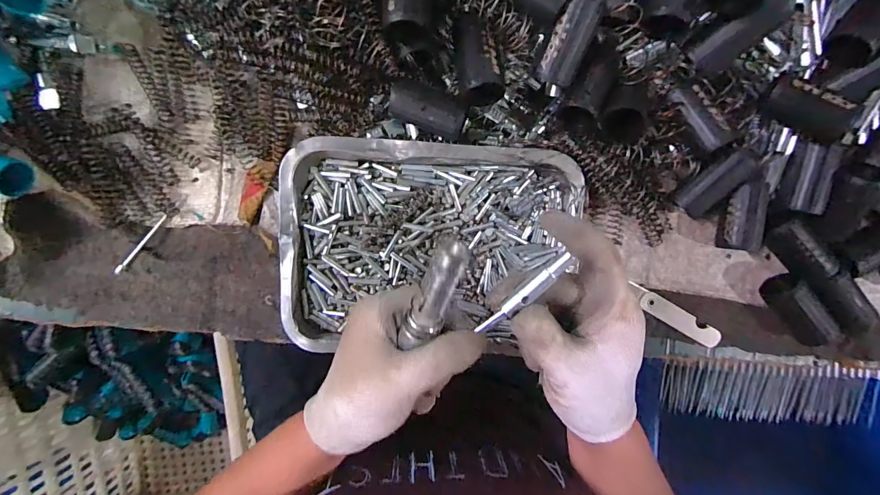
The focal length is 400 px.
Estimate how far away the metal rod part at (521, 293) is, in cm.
23.1
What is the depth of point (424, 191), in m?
0.337
